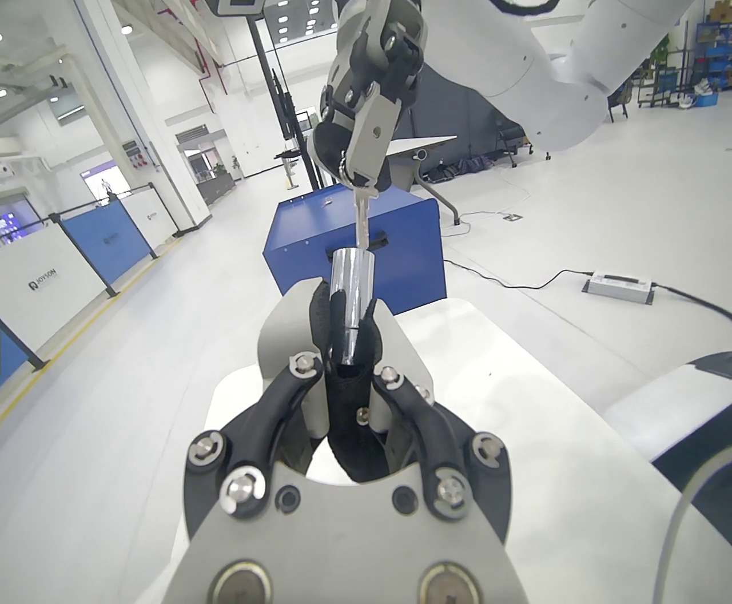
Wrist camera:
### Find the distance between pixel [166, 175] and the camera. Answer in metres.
4.8 m

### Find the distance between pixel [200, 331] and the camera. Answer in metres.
2.1 m

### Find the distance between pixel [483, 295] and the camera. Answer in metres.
1.6 m

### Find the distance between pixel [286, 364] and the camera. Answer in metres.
0.1 m

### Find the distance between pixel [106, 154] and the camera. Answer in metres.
4.7 m

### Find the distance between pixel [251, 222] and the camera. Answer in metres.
4.8 m

